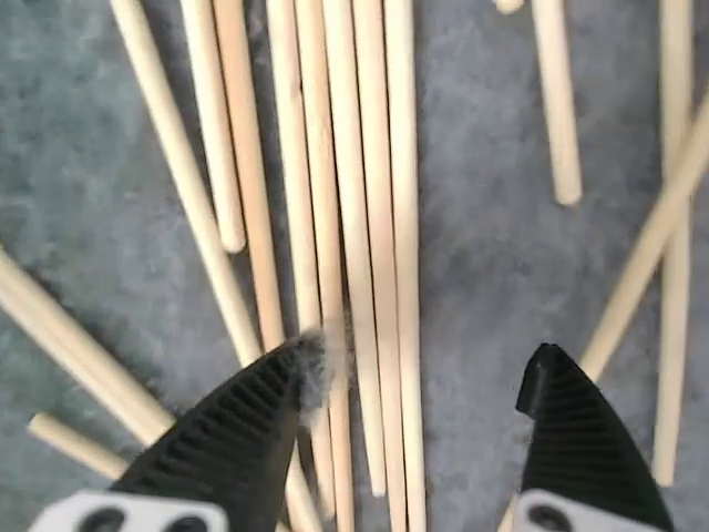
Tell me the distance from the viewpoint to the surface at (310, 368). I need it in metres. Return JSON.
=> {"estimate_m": 0.115}
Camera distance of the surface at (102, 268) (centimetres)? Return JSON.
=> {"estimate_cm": 12.7}
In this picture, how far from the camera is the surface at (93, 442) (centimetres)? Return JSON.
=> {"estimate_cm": 14.8}
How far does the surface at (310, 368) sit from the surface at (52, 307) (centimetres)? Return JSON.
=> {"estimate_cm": 7.0}
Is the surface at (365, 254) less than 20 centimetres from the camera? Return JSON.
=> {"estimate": true}
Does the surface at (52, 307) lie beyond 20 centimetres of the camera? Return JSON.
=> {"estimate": false}
